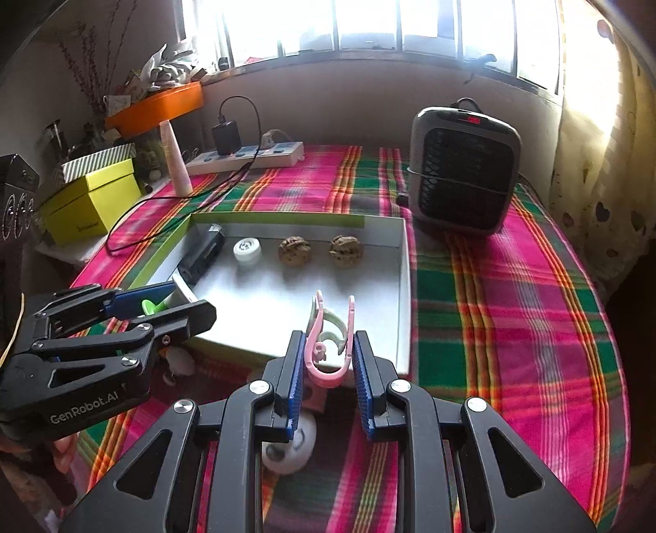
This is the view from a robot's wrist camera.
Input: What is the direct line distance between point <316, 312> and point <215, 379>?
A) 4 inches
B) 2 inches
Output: A
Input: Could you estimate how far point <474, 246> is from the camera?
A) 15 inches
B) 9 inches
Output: B
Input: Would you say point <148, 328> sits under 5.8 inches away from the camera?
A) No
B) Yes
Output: B
